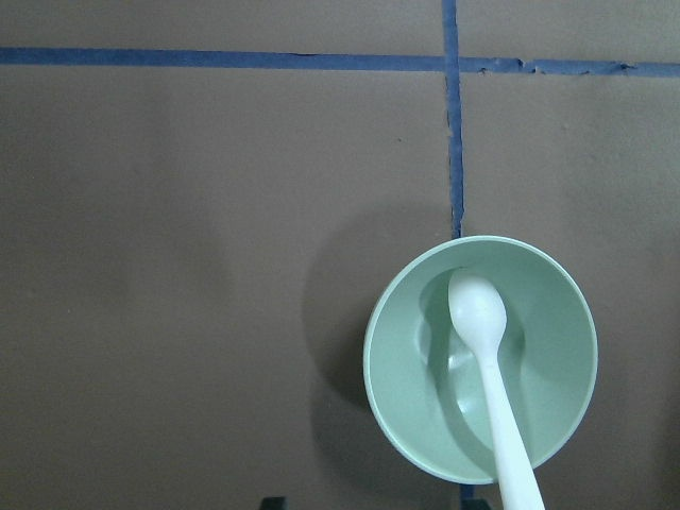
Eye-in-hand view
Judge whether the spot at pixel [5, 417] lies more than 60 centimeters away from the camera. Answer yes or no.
no

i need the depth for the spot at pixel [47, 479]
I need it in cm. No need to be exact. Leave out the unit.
28

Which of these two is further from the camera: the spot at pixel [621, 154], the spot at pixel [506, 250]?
spot at pixel [621, 154]

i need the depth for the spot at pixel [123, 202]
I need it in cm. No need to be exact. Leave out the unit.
29

